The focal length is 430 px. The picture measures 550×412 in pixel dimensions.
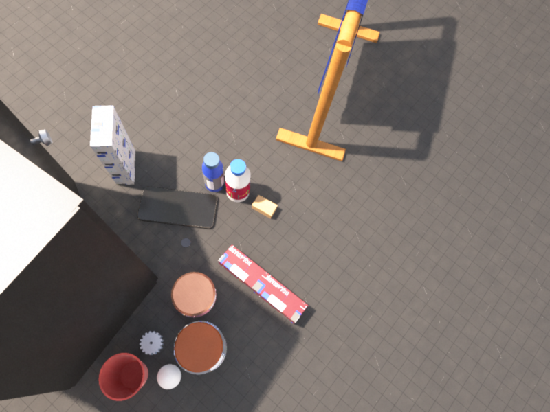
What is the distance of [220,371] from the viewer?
830 millimetres

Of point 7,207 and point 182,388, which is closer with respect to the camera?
point 7,207

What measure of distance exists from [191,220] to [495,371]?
0.69 m

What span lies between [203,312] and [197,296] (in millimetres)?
32

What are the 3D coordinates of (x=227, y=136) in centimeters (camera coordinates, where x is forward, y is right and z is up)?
(100.0, -11.0, 15.9)

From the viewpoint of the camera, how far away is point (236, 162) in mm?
836

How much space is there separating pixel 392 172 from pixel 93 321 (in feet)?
2.27

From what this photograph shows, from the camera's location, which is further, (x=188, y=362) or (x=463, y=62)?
(x=463, y=62)

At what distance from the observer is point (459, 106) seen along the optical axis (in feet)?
3.54

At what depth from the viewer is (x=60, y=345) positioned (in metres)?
0.62

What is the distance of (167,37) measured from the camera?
1080 millimetres

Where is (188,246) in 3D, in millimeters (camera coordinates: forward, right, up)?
(904, -181, -85)

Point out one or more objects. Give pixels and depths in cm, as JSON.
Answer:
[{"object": "ball", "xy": [168, 376], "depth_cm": 78.0}, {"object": "bottle", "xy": [213, 172], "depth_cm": 86.4}, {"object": "block", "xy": [264, 207], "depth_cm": 92.7}]

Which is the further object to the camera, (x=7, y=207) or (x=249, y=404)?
(x=249, y=404)

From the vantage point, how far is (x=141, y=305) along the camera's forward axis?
0.86 m

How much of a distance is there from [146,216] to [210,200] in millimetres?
137

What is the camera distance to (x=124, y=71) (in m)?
1.04

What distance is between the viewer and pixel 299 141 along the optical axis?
99.7 cm
